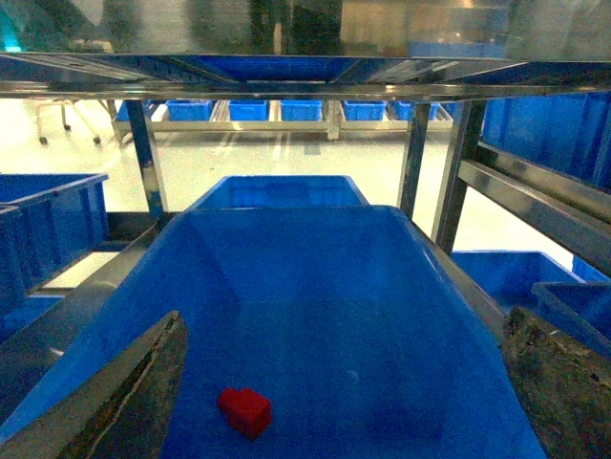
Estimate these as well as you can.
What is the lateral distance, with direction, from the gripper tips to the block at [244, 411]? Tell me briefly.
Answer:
From here, 3.2 inches to the left.
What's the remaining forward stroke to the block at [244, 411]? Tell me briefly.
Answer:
7.1 inches more.
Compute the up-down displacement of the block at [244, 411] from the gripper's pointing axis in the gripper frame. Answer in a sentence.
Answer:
Jog 11.4 inches down.
